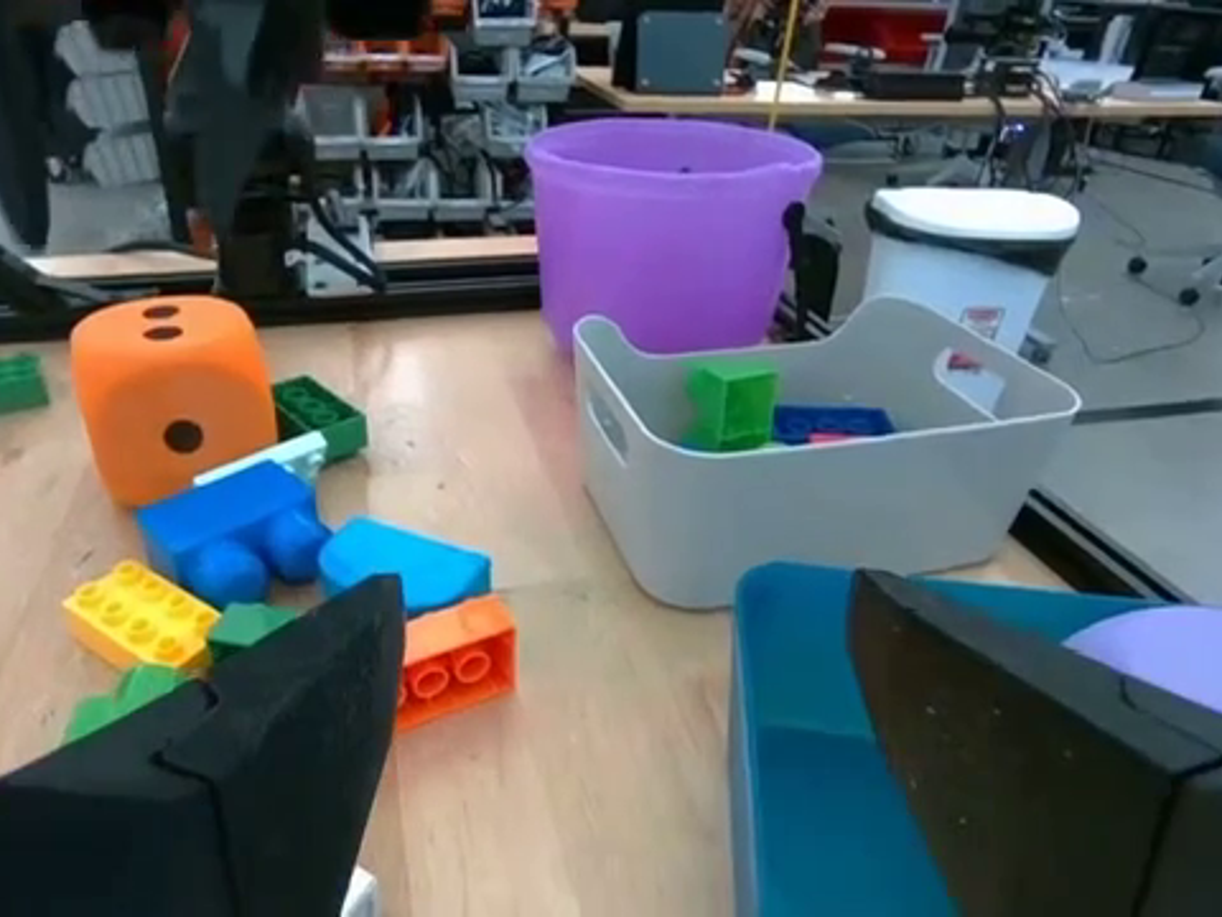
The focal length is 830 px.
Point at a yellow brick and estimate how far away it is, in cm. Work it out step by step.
Pixel: (141, 622)
Edge pixels: (115, 666), (167, 582)
Apparent span = sqrt((167 - 115)**2 + (666 - 582)**2) = 99 px
Physical span ~ 3.5 cm
Depth = focal length * physical span / apparent span = 830 * 3.5 / 99 = 29.3 cm
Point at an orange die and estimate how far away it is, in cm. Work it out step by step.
Pixel: (169, 360)
Edge pixels: (85, 418), (266, 365)
Apparent span = sqrt((266 - 85)**2 + (418 - 365)**2) = 189 px
Physical span ~ 8.1 cm
Depth = focal length * physical span / apparent span = 830 * 8.1 / 189 = 35.6 cm
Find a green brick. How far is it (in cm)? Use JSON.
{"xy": [11, 373], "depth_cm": 46.9}
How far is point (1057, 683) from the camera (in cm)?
7.1
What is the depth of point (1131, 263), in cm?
335.3
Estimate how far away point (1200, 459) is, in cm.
211.5
